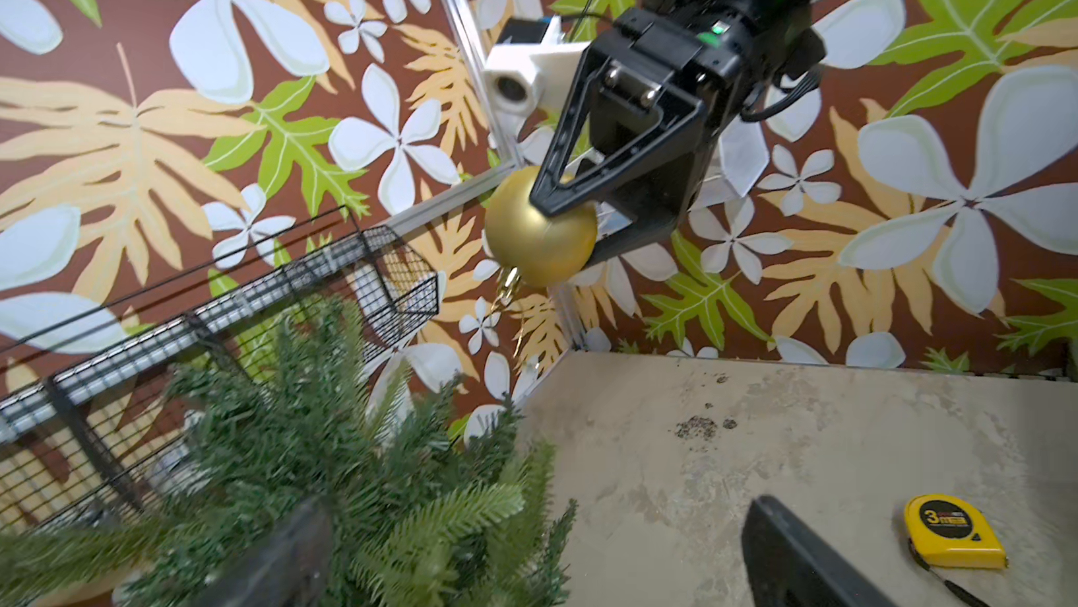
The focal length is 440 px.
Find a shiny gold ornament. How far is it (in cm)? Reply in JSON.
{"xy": [545, 248], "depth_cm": 20.3}
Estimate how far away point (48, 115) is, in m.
0.437
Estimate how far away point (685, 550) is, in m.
0.471
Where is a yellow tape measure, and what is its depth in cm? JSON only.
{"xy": [949, 531], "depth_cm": 37.3}
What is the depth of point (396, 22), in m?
0.739
